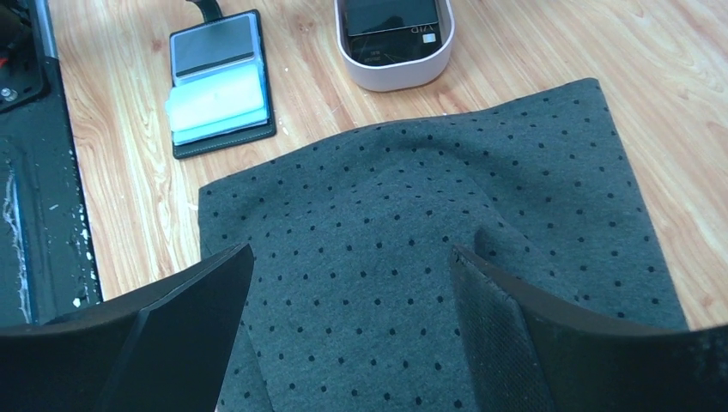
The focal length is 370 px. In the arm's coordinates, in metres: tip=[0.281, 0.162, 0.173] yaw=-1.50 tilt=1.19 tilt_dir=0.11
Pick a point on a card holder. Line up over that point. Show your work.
Card holder: pixel (218, 107)
Going straight down, the gripper lands at: (367, 283)
Error right in the picture ≈ -0.147 m
Error up in the picture ≈ 0.170 m
Picture right, in the arm's axes = (cos(yaw), sin(yaw)) = (cos(-1.50), sin(-1.50)) = (0.071, -0.997)
Picture up, in the arm's axes = (-sin(yaw), cos(yaw)) = (0.997, 0.071)
Move = error right * picture right + error up * picture up = -0.147 * (0.071, -0.997) + 0.170 * (0.997, 0.071) = (0.159, 0.159) m
Goal = tip + move = (0.281, 0.162) + (0.159, 0.159) = (0.440, 0.321) m
Length of the move = sqrt(0.159^2 + 0.159^2) = 0.225 m
Already lined up (within 0.02 m)? 0.225 >= 0.02, so no
